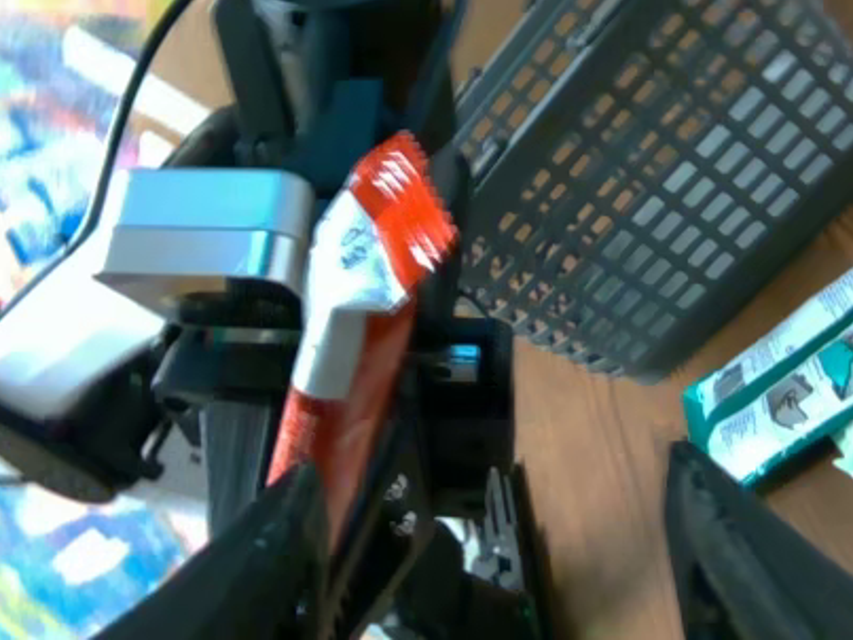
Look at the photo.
### Say whether the thin red-and-white packet at (x=350, y=363) is less than 2 inches from the pincer tips.
yes

